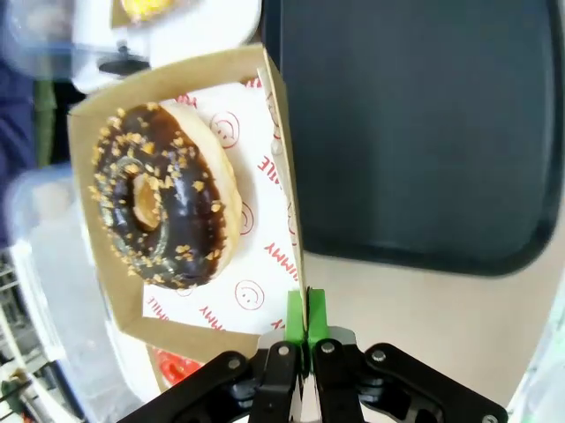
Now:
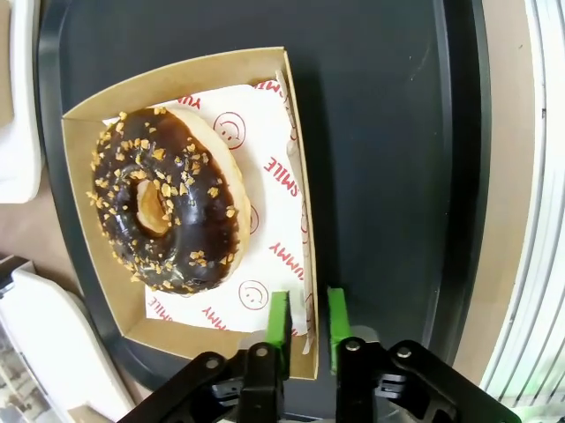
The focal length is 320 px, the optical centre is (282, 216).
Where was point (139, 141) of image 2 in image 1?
moved
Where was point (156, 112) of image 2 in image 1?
moved
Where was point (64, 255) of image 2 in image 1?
hidden
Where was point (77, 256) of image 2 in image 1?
hidden
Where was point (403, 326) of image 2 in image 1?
[531, 151]
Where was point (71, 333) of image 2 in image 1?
hidden
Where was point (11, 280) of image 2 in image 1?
hidden
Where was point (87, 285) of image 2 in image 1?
hidden
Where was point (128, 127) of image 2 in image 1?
moved
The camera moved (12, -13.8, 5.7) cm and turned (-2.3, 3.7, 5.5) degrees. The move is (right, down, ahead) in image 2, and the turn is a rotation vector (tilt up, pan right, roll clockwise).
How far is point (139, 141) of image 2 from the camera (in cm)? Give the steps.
Match in image 1: it moved, so can't triangulate
Depth ≈ 11.8 cm
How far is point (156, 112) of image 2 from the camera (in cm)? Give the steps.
Match in image 1: it moved, so can't triangulate
Depth ≈ 11.9 cm
